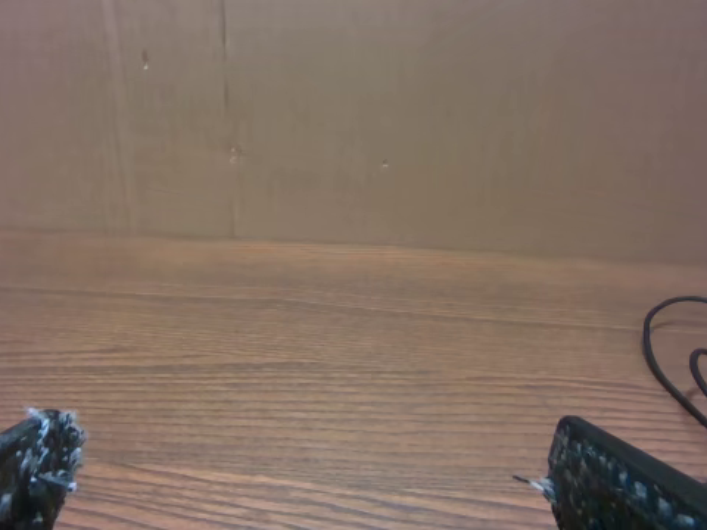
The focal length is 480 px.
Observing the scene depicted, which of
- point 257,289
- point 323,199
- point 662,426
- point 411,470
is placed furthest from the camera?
point 323,199

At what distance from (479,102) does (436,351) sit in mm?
303

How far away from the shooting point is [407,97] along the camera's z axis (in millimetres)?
563

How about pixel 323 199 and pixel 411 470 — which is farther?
pixel 323 199

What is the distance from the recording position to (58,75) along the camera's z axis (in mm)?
560

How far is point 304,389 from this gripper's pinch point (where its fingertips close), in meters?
0.293

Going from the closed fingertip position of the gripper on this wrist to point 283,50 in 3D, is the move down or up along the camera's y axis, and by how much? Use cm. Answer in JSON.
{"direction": "up", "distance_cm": 28.2}

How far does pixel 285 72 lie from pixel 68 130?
0.965 feet

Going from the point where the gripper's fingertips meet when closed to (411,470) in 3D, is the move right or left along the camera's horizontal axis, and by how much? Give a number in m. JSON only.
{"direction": "right", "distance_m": 0.044}

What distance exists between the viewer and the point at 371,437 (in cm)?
33.8

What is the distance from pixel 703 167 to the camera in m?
0.587

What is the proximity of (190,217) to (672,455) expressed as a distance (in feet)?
1.842

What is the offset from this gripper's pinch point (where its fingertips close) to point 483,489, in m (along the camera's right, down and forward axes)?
(0.088, 0.107, 0.211)

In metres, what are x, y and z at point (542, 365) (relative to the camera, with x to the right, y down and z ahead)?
(0.162, 0.087, 0.424)

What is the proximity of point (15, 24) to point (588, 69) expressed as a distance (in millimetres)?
668

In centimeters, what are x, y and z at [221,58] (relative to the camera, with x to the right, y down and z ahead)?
(-15.6, -24.4, 55.0)

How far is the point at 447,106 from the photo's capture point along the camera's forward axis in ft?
1.857

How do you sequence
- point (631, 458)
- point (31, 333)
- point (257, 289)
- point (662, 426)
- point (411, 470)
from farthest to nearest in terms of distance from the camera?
1. point (257, 289)
2. point (31, 333)
3. point (662, 426)
4. point (411, 470)
5. point (631, 458)

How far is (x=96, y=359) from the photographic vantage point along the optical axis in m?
0.395

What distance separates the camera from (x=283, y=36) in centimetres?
53.9

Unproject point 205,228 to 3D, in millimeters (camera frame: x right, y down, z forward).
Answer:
(-203, -49, 639)

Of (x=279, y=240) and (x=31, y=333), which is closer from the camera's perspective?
(x=31, y=333)

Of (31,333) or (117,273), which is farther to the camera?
(117,273)

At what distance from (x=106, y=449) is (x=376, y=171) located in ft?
1.391

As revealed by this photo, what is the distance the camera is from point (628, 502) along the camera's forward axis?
0.247 feet

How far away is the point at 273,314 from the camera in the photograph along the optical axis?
476mm

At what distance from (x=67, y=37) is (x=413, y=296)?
51.0cm
